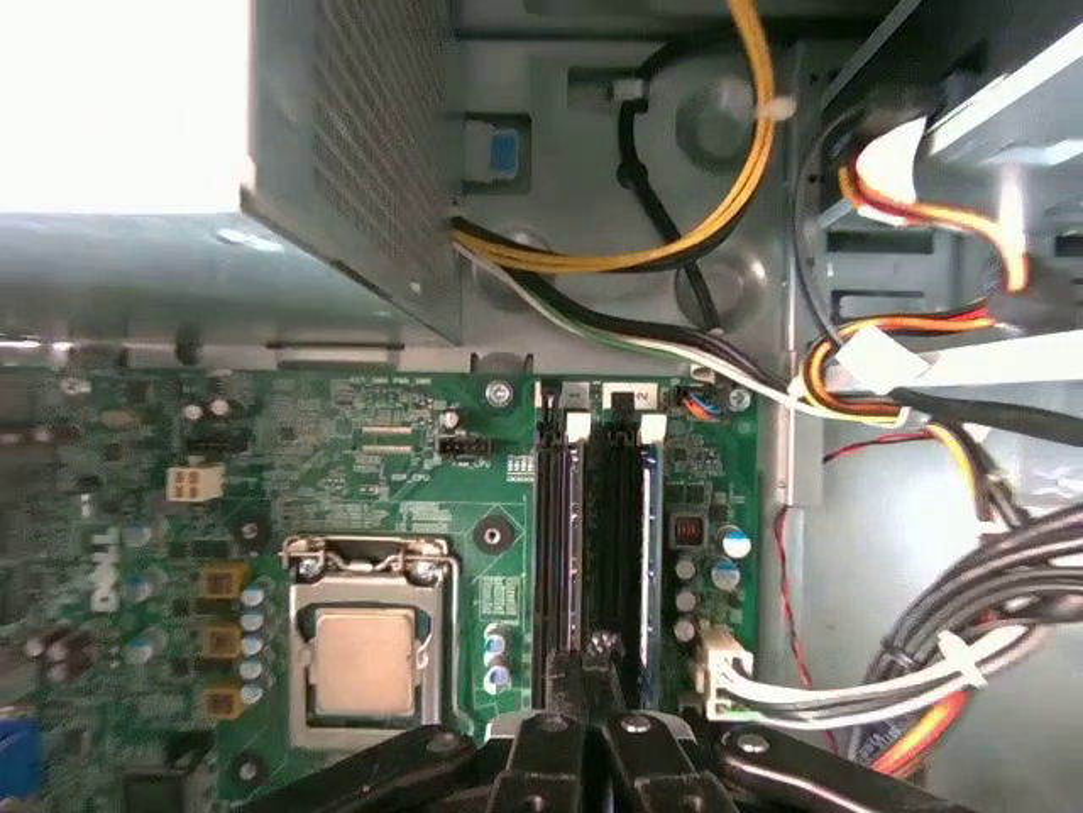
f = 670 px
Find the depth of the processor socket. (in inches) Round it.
8

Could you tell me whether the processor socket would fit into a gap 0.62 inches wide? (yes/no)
No

